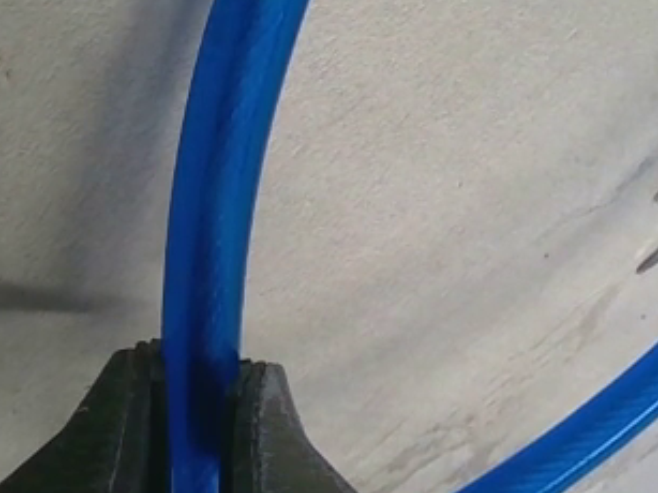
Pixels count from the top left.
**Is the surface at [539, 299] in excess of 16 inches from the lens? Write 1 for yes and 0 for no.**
0

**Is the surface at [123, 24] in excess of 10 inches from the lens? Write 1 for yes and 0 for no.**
0

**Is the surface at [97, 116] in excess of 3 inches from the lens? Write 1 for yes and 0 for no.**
1

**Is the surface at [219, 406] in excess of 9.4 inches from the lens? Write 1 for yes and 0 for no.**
0

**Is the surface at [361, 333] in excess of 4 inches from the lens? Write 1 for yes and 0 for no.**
1

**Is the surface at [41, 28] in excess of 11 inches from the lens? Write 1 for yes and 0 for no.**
0

